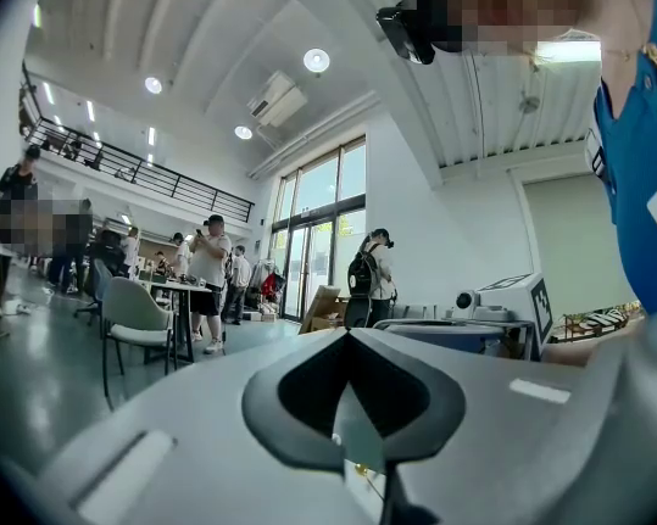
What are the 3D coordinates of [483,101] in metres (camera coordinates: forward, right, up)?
(0.994, 1.483, 1.525)

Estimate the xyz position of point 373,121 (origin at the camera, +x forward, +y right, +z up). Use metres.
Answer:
(3.225, 0.942, 3.080)

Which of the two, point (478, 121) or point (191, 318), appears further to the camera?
point (191, 318)

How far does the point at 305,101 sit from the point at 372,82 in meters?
3.659

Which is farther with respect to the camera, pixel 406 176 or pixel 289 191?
pixel 289 191

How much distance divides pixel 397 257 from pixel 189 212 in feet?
18.191

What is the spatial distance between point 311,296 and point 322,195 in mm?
2467

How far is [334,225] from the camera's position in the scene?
12.812 feet

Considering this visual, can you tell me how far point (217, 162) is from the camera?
5018 millimetres

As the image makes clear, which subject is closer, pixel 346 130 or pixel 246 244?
pixel 346 130

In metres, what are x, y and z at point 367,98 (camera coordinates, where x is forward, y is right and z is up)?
(2.825, 0.740, 3.362)

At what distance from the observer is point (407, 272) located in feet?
8.147

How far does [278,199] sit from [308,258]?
8.413 ft

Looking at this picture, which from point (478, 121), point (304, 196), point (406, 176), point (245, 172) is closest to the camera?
point (478, 121)

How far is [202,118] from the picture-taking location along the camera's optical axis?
427.6 cm

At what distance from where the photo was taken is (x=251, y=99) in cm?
351.2

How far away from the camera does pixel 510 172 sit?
5.126 ft

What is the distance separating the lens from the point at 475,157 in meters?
1.803

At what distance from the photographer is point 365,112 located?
10.978 ft

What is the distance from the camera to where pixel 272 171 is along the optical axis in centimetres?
560.6

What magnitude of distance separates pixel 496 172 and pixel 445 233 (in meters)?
1.144

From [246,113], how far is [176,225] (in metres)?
4.043

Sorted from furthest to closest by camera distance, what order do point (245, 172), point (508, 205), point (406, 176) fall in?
point (245, 172) → point (406, 176) → point (508, 205)
